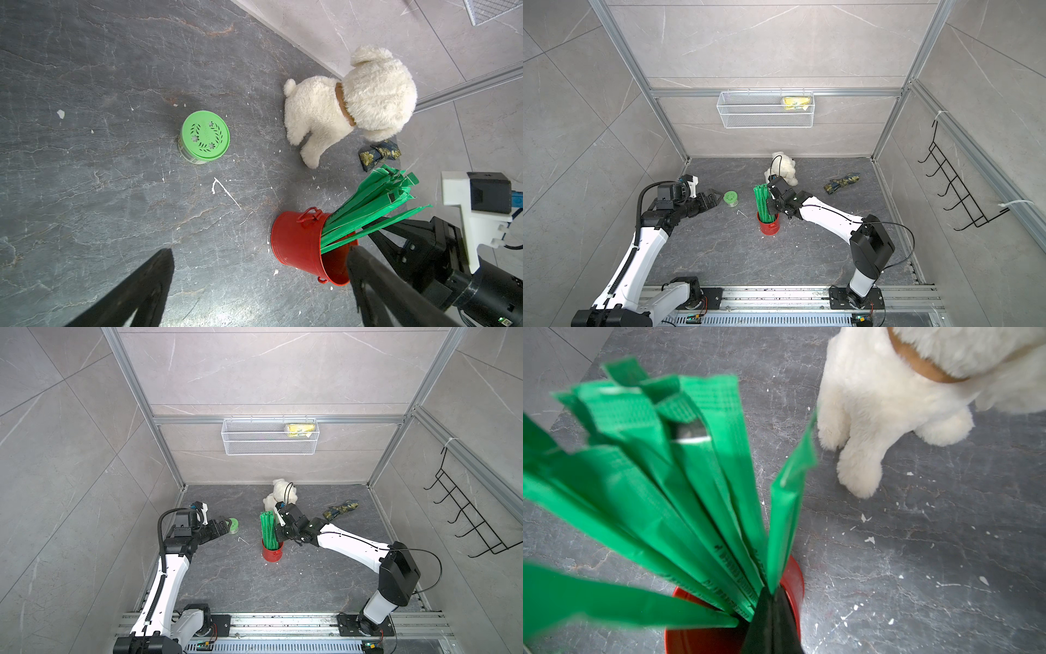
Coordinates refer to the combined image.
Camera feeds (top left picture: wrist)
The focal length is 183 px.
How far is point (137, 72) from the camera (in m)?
0.268
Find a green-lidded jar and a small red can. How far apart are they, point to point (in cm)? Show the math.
Green-lidded jar: pixel (205, 135), depth ≈ 25.4 cm
Small red can: pixel (294, 240), depth ≈ 28.6 cm
Offset across the image ≈ 19.8 cm
Depth offset = 28.6 - 25.4 = 3.2 cm
Total distance = sqrt(offset across the image^2 + depth offset^2) = sqrt(19.8^2 + 3.2^2) = 20.1 cm
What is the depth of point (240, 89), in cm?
36.5
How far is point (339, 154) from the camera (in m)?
0.509
